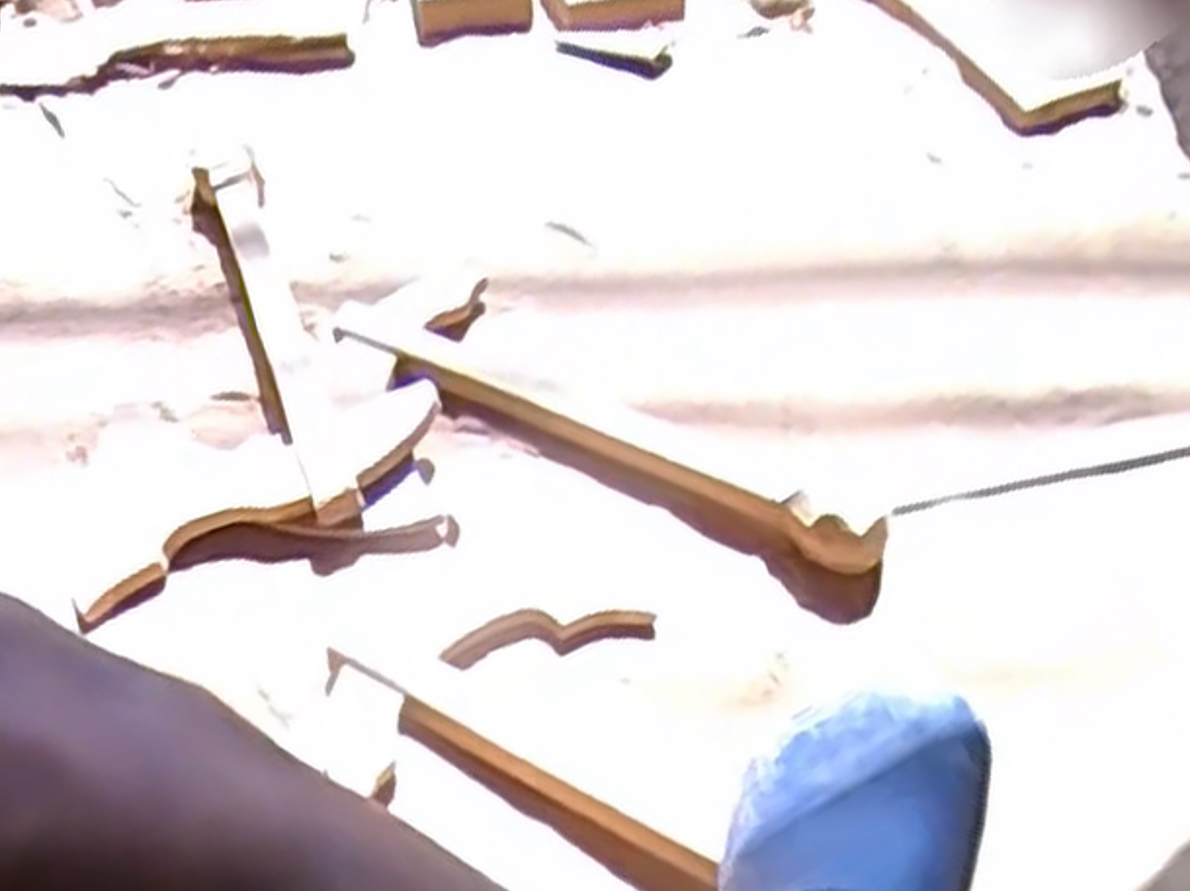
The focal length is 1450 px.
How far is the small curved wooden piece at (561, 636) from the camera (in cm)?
84.1
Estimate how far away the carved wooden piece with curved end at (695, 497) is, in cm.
91.1
